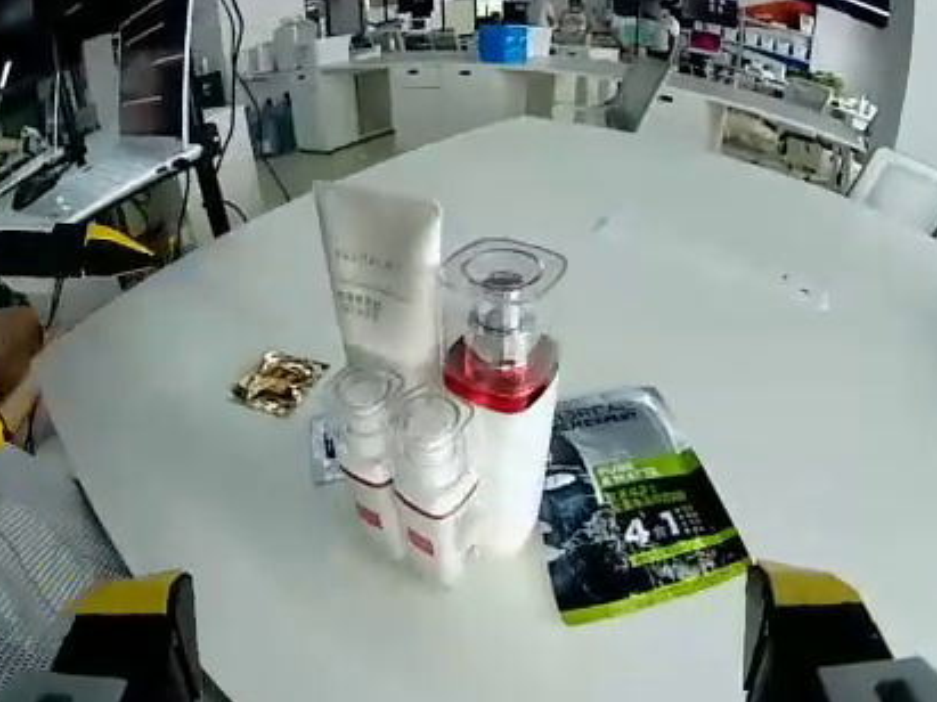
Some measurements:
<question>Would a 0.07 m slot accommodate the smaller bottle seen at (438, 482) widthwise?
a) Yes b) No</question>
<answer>a)</answer>
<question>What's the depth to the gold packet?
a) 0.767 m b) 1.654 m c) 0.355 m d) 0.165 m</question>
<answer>c)</answer>
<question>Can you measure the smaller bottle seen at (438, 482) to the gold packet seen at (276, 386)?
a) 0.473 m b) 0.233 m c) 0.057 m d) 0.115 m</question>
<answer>b)</answer>
